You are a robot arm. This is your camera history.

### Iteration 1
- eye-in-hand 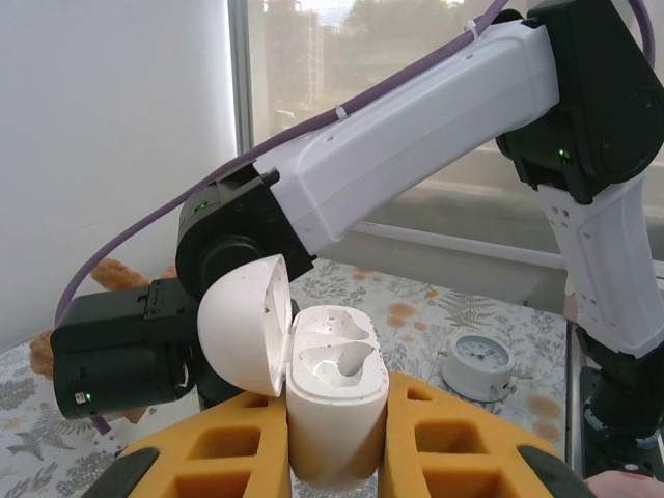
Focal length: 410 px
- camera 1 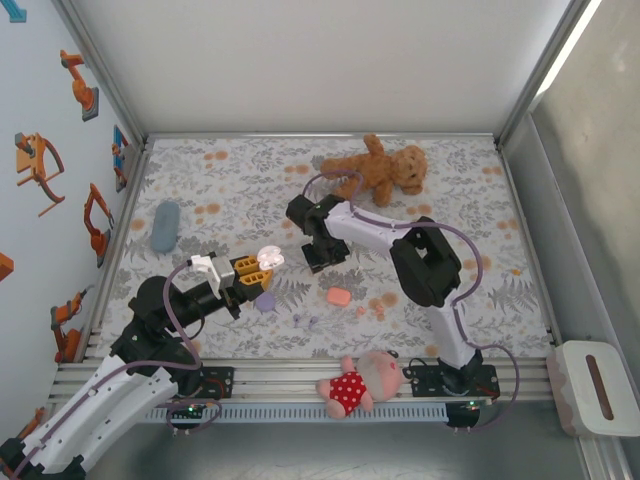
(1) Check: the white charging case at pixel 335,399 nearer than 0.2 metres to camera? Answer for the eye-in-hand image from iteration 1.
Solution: Yes.

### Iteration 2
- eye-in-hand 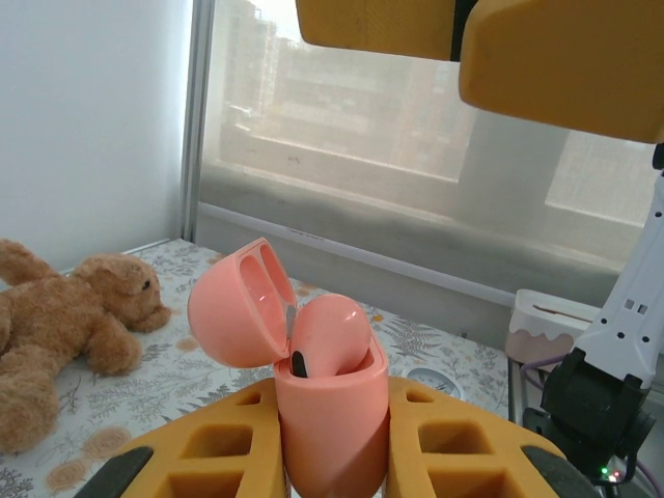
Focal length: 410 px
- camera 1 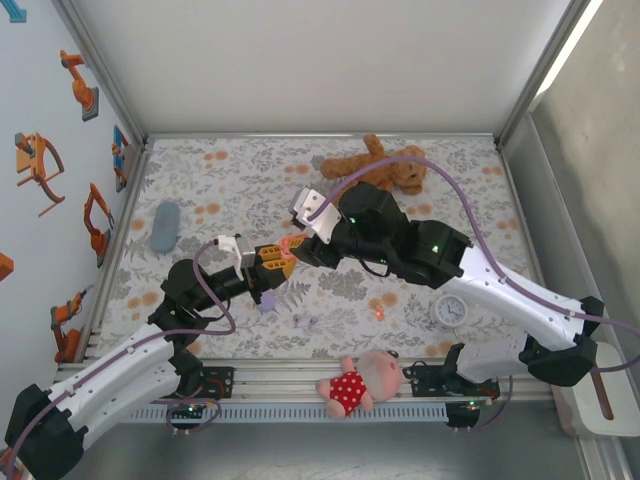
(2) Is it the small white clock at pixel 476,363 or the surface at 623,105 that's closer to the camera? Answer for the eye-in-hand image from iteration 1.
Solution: surface at 623,105
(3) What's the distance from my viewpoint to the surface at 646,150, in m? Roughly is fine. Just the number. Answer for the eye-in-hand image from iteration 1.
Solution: 0.25
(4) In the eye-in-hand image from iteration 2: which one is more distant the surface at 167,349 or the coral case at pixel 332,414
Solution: surface at 167,349
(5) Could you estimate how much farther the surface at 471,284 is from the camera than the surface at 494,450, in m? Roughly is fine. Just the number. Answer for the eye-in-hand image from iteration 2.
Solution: 0.74
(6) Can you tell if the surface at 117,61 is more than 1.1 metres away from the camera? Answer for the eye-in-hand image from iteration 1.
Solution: No.
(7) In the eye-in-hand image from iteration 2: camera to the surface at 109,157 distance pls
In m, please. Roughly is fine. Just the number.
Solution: 0.76
